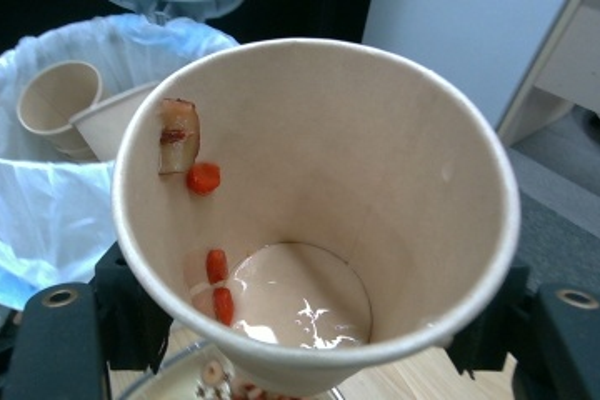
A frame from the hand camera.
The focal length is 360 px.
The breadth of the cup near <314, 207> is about 7.3 centimeters.
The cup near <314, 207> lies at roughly 15.8 centimeters from the camera.
